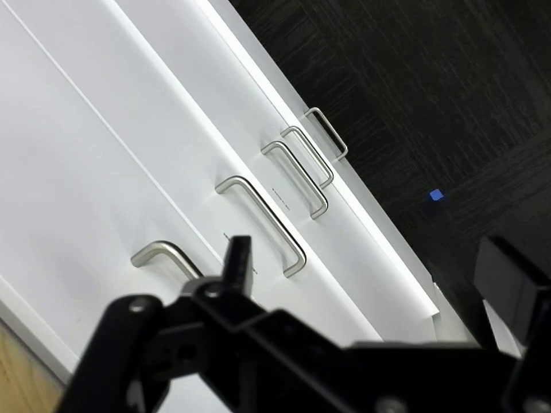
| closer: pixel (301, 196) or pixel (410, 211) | pixel (301, 196) |
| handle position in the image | (169, 252) |
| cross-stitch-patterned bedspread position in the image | can't see any cross-stitch-patterned bedspread |
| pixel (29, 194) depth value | 0.225m |
